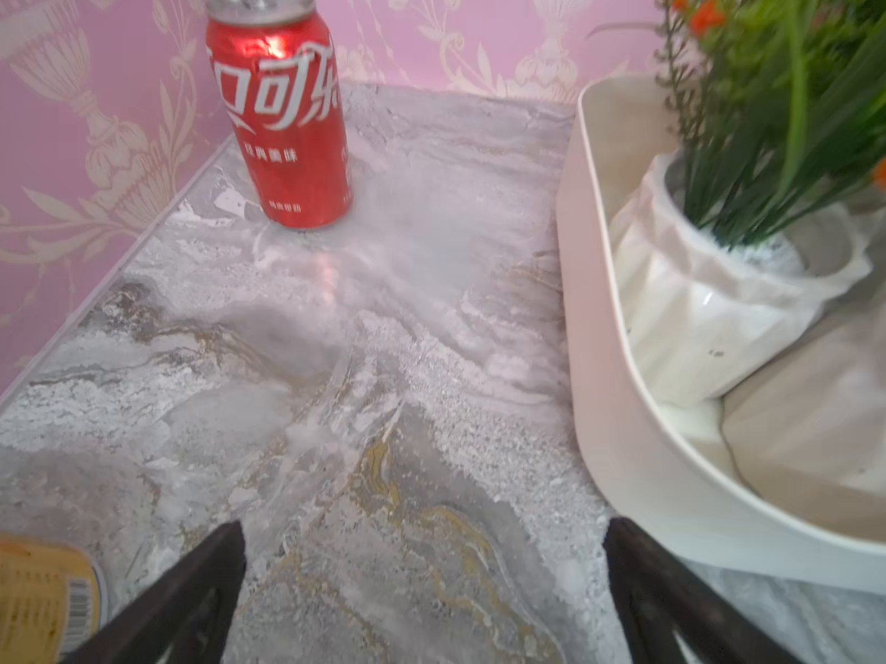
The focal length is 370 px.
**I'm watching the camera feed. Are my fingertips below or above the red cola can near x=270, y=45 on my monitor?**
below

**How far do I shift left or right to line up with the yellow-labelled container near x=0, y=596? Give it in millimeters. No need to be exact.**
left by 121 mm

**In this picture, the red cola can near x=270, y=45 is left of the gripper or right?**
left

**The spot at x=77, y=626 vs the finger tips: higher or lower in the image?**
lower

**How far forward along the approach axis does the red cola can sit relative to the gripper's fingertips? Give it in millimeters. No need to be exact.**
150 mm

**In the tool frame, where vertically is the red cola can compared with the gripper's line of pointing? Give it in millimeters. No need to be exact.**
up by 120 mm

